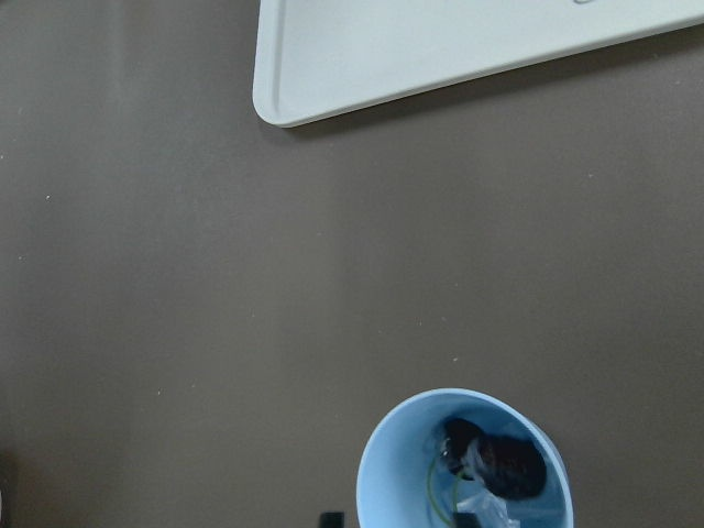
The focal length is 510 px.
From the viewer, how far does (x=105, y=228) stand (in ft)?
1.436

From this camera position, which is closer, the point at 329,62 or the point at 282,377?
the point at 282,377

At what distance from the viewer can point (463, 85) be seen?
30.7cm

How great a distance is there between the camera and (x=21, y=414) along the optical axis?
431 millimetres

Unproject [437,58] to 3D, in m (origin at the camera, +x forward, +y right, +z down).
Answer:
(0.319, 0.053, -0.128)

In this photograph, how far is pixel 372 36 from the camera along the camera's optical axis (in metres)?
0.348

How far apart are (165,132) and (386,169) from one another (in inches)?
8.55

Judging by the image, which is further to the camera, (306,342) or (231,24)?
(231,24)

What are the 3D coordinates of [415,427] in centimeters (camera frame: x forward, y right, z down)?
(21.1, 2.6, 6.8)

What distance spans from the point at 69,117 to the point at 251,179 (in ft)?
0.862

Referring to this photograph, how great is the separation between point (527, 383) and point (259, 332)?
171mm

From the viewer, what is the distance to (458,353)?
0.271 meters

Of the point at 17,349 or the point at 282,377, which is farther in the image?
the point at 17,349

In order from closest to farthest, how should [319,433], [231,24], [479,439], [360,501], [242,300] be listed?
[360,501]
[479,439]
[319,433]
[242,300]
[231,24]

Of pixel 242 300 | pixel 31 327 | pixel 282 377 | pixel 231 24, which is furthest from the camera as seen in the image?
pixel 31 327

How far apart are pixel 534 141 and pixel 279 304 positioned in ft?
0.599

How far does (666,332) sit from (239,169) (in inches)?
11.40

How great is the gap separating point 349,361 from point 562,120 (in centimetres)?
17.9

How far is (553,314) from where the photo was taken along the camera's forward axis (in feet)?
0.831

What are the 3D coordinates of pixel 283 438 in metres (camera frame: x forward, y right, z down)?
(0.308, -0.042, 0.107)

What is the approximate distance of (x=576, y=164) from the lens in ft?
0.871

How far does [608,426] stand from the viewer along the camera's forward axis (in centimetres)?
23.1

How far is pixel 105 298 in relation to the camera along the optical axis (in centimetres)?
41.5
